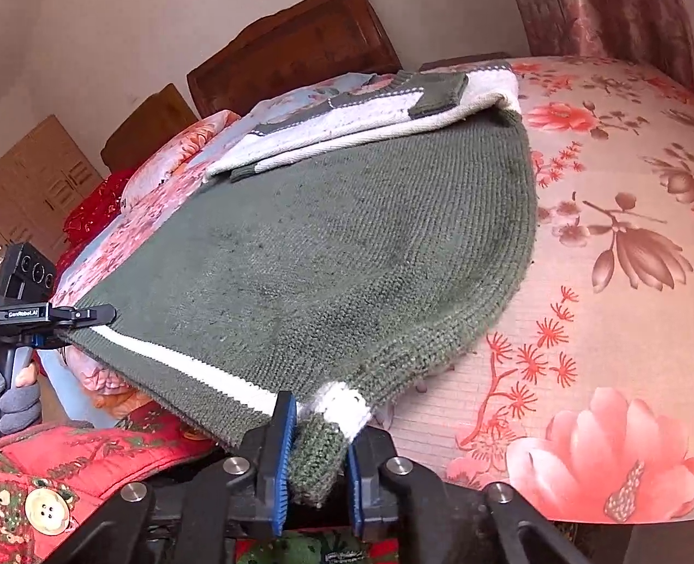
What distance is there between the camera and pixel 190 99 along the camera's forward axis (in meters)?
2.183

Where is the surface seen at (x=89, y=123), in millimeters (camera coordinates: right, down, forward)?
(-3028, -2044, 2841)

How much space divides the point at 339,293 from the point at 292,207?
128mm

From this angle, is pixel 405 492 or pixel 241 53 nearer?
pixel 405 492

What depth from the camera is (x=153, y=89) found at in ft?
7.310

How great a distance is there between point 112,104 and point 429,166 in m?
3.809

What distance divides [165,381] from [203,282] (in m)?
0.089

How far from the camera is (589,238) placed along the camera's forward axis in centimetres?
13.9

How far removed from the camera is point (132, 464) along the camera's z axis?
0.151 metres

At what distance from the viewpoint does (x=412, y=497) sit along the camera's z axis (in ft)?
0.200

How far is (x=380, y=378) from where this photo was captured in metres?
0.108

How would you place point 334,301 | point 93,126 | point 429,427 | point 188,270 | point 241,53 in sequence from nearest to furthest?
1. point 429,427
2. point 334,301
3. point 188,270
4. point 241,53
5. point 93,126

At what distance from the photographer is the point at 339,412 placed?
99 mm

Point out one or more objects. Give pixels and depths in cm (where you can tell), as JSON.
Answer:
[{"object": "wooden headboard", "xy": [297, 51], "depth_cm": 160.7}, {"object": "red floral jacket", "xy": [24, 487]}, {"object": "green cuff", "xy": [318, 454]}]

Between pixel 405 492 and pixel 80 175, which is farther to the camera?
pixel 80 175

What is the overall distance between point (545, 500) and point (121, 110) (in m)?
3.863

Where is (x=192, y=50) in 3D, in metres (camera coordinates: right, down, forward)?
(-1.068, -1.748, 1.847)

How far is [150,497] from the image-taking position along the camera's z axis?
5.4 centimetres
